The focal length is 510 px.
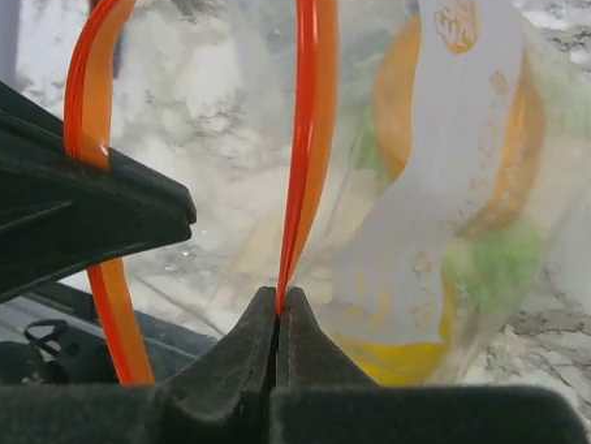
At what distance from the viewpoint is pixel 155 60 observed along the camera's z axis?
50.5 centimetres

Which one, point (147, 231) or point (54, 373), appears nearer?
point (147, 231)

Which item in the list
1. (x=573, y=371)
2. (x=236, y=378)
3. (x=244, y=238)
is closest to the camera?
(x=236, y=378)

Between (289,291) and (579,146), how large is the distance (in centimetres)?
25.0

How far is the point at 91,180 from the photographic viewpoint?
0.149m

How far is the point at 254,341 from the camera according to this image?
100 mm

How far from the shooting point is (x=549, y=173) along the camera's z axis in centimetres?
29.3

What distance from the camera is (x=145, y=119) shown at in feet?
1.682

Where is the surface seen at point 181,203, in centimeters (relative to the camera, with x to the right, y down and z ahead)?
(-3.6, -0.6, 16.4)

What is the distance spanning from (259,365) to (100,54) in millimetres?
102

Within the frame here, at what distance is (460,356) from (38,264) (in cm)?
26.5

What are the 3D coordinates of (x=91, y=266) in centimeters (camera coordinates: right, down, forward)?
(-6.6, 1.4, 16.6)

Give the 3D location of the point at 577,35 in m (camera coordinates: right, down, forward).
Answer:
(0.171, -0.113, 0.306)

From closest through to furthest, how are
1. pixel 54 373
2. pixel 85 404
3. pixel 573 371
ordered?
pixel 85 404
pixel 573 371
pixel 54 373

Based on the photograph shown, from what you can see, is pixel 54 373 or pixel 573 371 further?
pixel 54 373

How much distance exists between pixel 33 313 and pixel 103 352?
15.2 cm

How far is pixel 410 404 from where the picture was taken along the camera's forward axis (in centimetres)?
3.3

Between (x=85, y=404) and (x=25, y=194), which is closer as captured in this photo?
(x=85, y=404)

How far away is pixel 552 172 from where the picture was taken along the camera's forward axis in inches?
11.58

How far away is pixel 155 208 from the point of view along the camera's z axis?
0.158m

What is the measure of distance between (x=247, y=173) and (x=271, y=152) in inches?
1.16

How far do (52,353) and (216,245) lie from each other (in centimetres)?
24.2

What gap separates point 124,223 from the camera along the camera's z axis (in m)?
0.159
